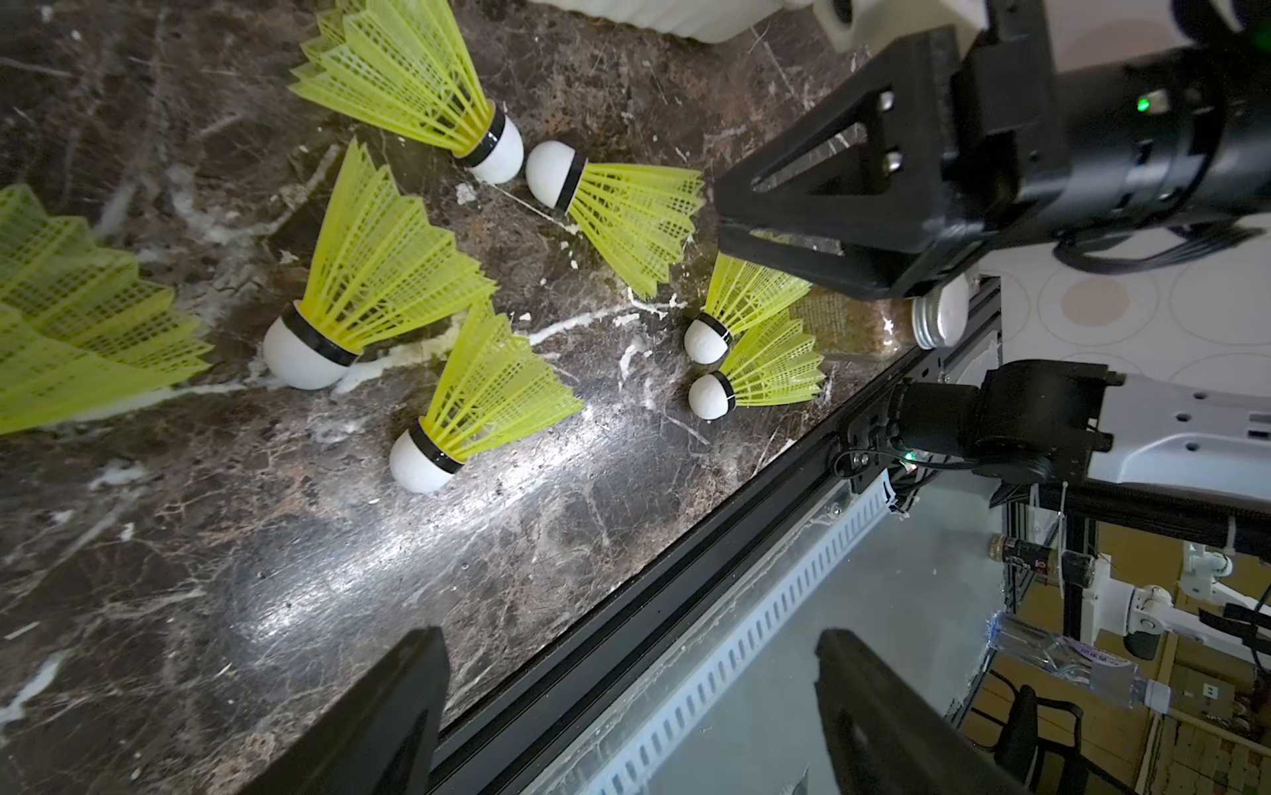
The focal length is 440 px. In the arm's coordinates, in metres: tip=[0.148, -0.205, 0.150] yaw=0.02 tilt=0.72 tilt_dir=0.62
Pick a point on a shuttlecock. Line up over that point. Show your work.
Shuttlecock: pixel (390, 70)
Spot straight below the gripper: (454, 489)
Gap right in the image ≈ -0.027 m
Gap up in the image ≈ 0.145 m
Image right, in the arm's axes = (cos(yaw), sin(yaw)) = (cos(0.02), sin(0.02)) = (1.000, 0.020)
Image up, in the arm's axes = (-sin(yaw), cos(yaw)) = (-0.020, 1.000)
Move = gap right × image right + gap up × image up = -0.027 × (1.000, 0.020) + 0.145 × (-0.020, 1.000) = (-0.030, 0.144) m
Target = tip + move = (0.148, -0.205) + (-0.030, 0.144) = (0.118, -0.061) m
Length of the move = √((-0.030)² + 0.144²) = 0.147 m
Lined up before the move (within 0.02 m)? 0.147 ≥ 0.02, so no
